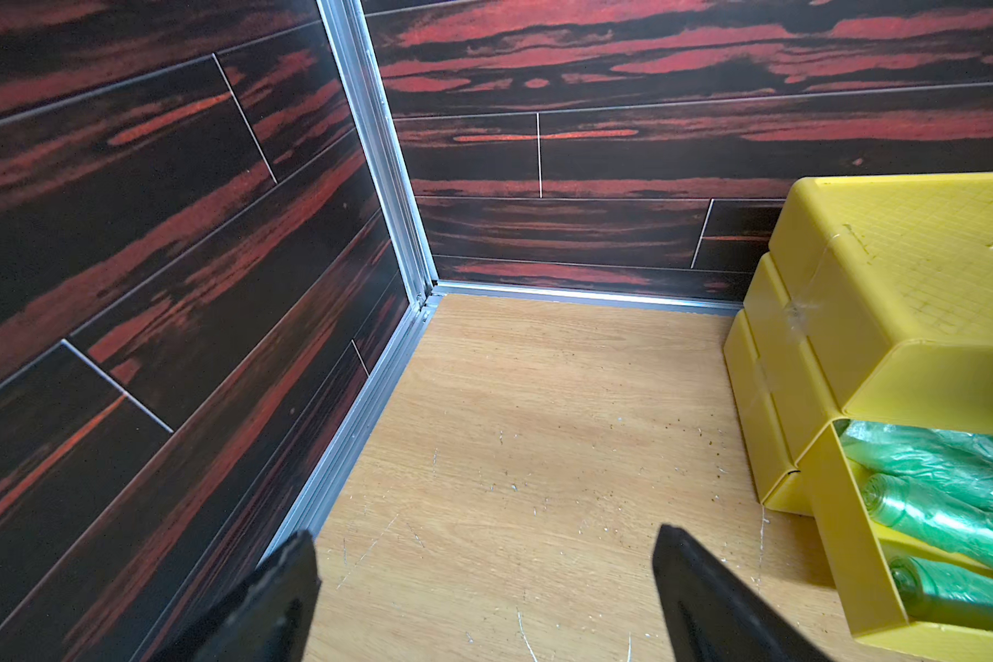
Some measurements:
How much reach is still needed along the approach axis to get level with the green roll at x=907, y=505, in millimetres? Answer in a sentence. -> The approach-axis offset between the TCP and the green roll at x=907, y=505 is 118 millimetres.
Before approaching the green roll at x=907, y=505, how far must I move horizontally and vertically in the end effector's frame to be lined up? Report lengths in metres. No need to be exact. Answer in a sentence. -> Aligning the claw with the green roll at x=907, y=505 in the gripper's frame takes 0.30 metres right and 0.13 metres down.
